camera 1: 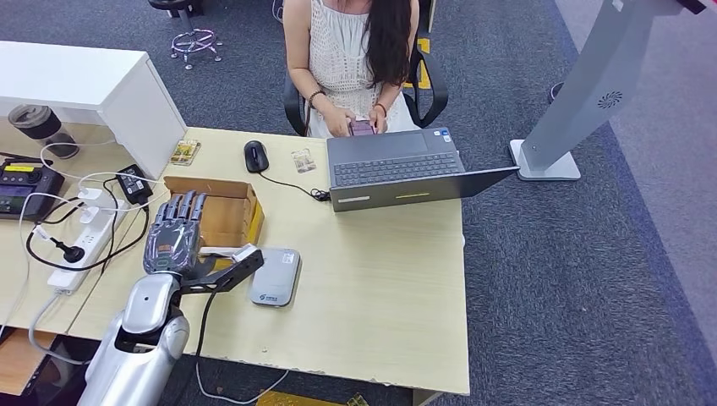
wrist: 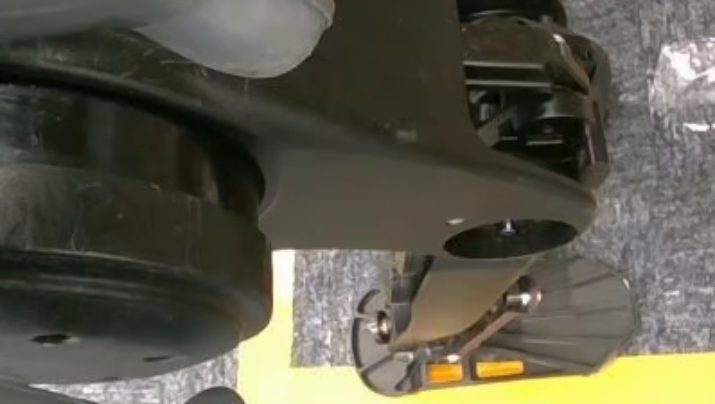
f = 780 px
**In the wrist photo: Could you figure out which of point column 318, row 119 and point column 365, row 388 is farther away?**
Point column 365, row 388 is further.

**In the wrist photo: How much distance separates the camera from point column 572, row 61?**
0.276 metres.

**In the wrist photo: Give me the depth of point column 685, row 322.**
The camera is 0.684 metres from point column 685, row 322.

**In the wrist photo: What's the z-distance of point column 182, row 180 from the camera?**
Somewhere near 0.169 metres.

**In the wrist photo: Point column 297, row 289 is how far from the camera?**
About 0.865 metres.

